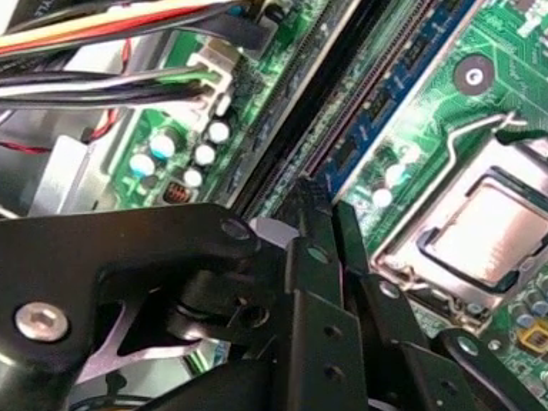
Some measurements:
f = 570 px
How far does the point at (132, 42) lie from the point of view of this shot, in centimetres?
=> 17.4 centimetres.
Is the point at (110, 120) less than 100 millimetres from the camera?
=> No.
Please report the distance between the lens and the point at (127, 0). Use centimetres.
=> 12.0 centimetres.
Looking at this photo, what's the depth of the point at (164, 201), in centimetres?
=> 18.8 centimetres.
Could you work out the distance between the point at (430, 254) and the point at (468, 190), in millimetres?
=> 26 millimetres.
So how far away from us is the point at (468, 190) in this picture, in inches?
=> 7.1 inches.
